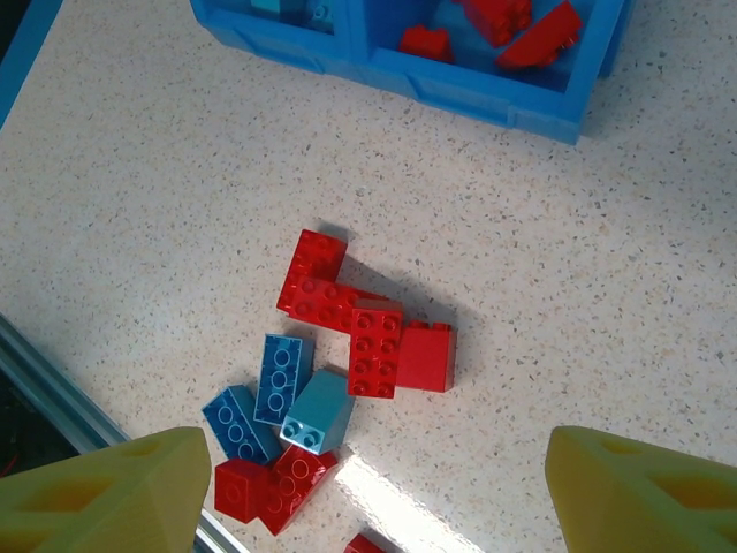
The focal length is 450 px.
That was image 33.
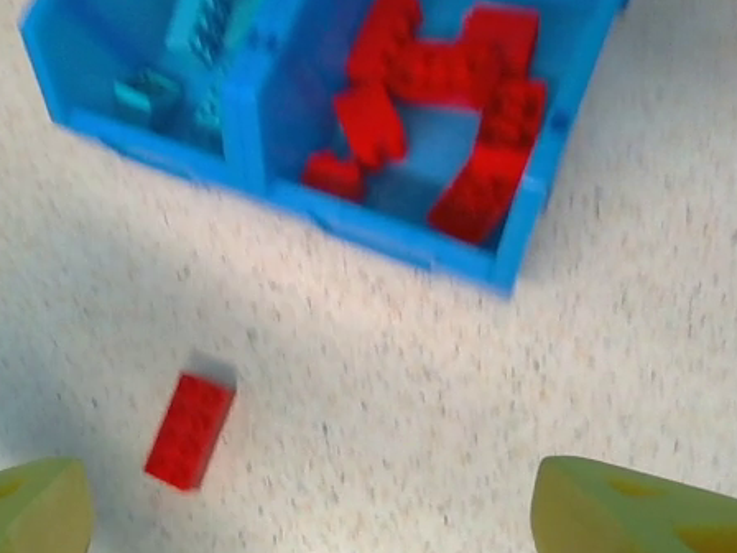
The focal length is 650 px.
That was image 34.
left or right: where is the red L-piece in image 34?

Left.

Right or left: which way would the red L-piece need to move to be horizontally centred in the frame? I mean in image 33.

Left.

